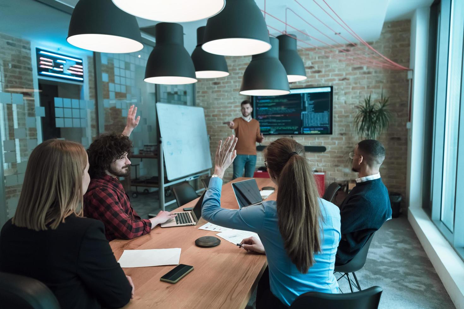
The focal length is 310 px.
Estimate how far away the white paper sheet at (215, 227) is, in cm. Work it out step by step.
Edges: (201, 225), (232, 230)
True size ≈ 20.8 cm
Apparent size = √((232 - 201)² + (230 - 225)²) = 31 px
Depth = focal length × true size / apparent size = 310 × 20.8 / 31 = 208.0 cm
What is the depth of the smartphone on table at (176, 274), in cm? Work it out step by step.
Edges: (160, 280), (193, 267)
True size ≈ 16.1 cm
Apparent size = √((193 - 160)² + (280 - 267)²) = 35 px
Depth = focal length × true size / apparent size = 310 × 16.1 / 35 = 142.6 cm
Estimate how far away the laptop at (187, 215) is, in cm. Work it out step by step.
Edges: (160, 225), (206, 192)
True size ≈ 40.5 cm
Apparent size = √((206 - 160)² + (225 - 192)²) = 57 px
Depth = focal length × true size / apparent size = 310 × 40.5 / 57 = 220.3 cm
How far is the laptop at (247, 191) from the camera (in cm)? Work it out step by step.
Edges: (243, 180), (251, 205)
True size ≈ 22.3 cm
Apparent size = √((251 - 243)² + (205 - 180)²) = 26 px
Depth = focal length × true size / apparent size = 310 × 22.3 / 26 = 265.9 cm
